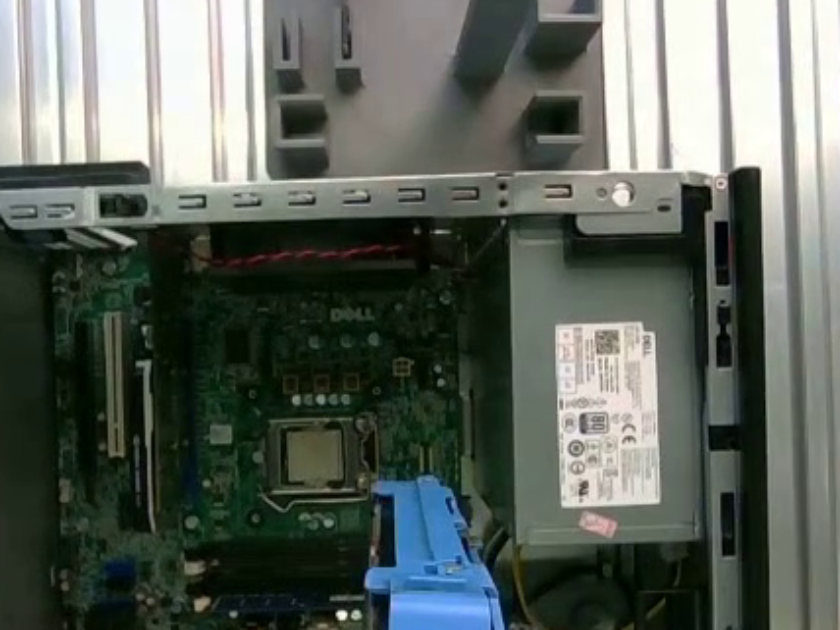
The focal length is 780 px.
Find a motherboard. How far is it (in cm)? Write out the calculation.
Location: (236, 403)
Edges: (59, 447), (461, 439)
Size in pixels = sqrt((461 - 59)**2 + (447 - 439)**2) = 402 px
Physical size ~ 24.2 cm
Depth = focal length * physical size / size in pixels = 780 * 24.2 / 402 = 47.0 cm
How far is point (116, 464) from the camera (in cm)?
46.4
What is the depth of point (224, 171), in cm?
48.1
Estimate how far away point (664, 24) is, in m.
0.484
